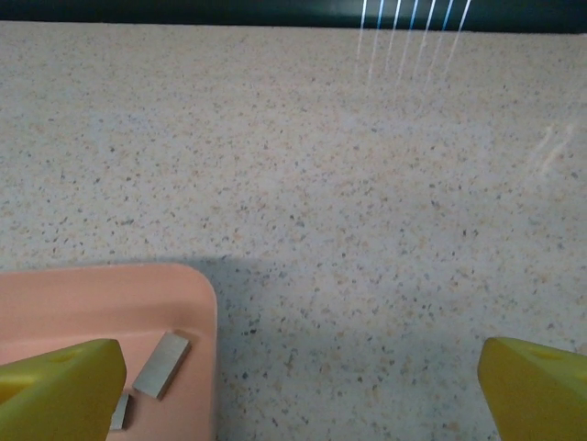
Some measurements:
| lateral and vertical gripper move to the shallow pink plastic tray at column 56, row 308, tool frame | 4.1 inches to the left, then 1.1 inches down. |
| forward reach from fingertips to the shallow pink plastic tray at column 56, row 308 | 2.1 inches. |
